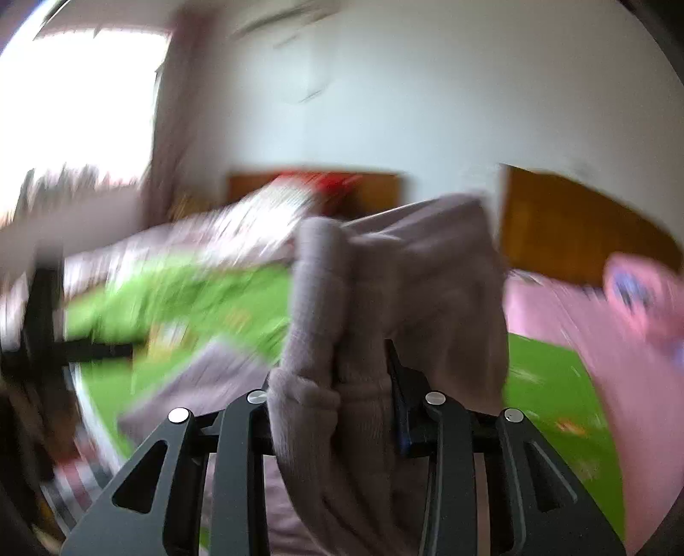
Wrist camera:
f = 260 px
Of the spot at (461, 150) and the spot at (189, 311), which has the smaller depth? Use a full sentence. Of the spot at (189, 311) and the spot at (461, 150), the one nearer the lens is the spot at (189, 311).
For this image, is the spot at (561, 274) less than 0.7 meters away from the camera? no
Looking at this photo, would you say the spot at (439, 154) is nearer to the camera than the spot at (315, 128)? yes
